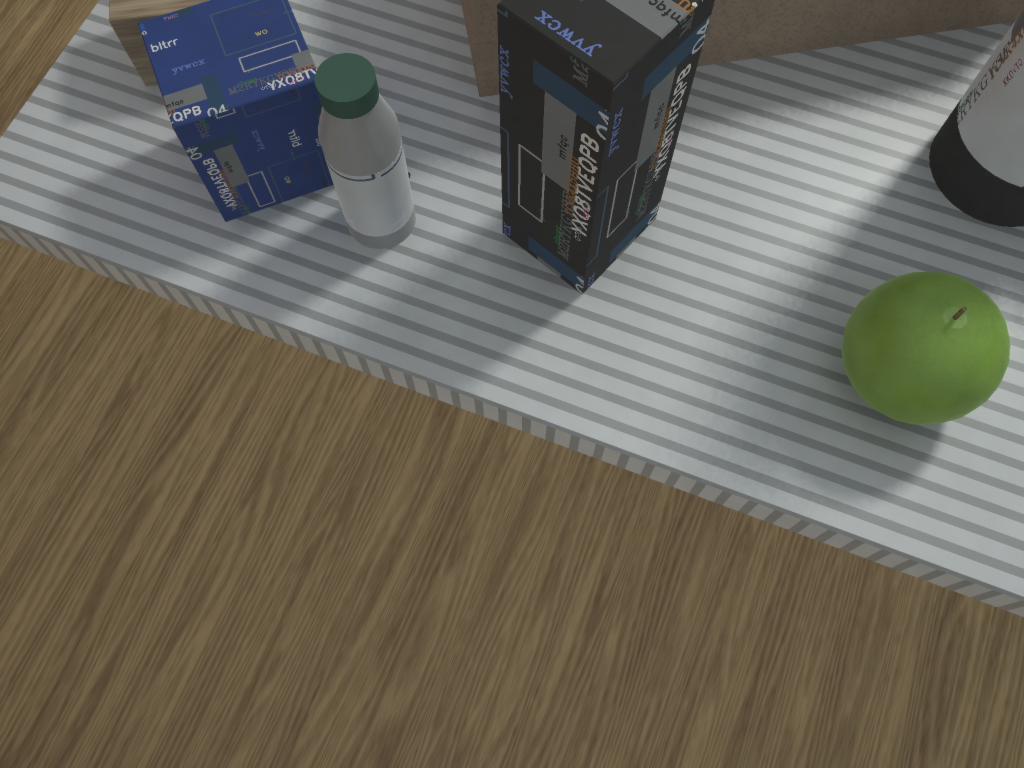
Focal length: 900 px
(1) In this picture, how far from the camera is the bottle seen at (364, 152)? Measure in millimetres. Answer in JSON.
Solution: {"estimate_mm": 470}
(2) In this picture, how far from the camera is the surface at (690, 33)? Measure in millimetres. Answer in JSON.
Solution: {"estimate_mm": 401}
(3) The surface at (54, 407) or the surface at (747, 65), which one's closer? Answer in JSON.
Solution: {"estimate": "surface at (747, 65)"}
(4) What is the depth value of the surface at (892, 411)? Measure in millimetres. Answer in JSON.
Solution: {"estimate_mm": 480}
